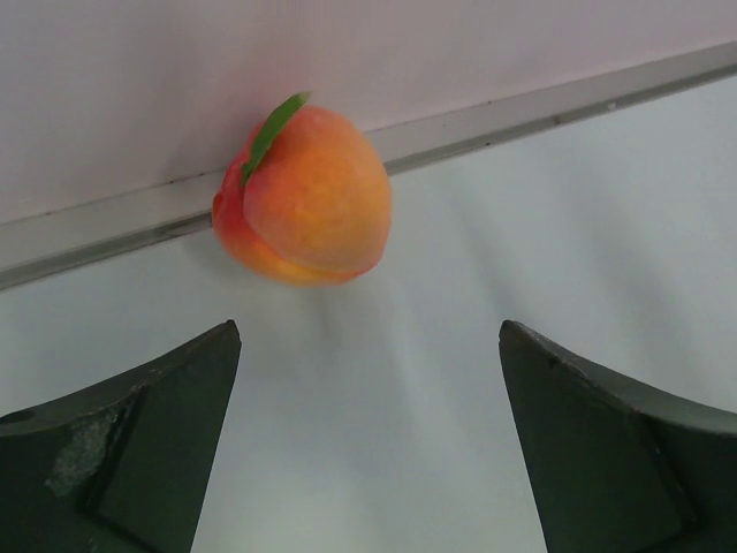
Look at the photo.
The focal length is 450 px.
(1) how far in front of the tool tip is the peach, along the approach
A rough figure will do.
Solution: 45 mm
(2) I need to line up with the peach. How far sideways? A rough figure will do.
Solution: left by 23 mm
